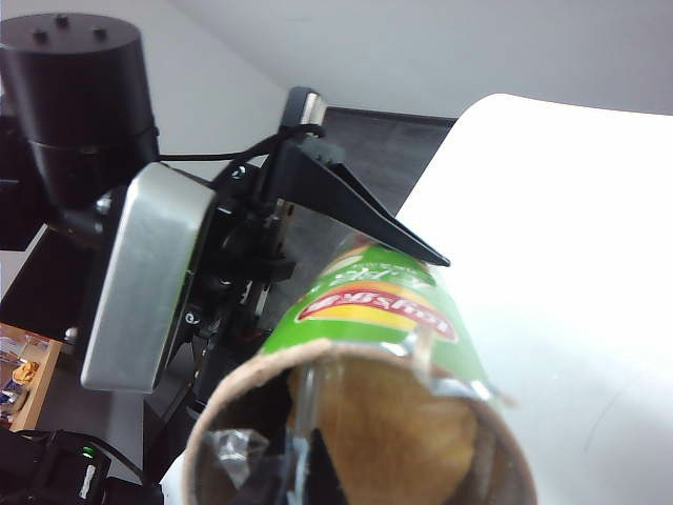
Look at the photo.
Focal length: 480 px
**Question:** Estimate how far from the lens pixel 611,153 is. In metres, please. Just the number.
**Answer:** 0.40

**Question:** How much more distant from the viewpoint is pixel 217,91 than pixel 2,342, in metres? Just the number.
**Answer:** 0.78

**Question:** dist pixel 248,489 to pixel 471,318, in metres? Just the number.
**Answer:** 0.37

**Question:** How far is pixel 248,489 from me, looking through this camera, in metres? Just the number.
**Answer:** 0.08

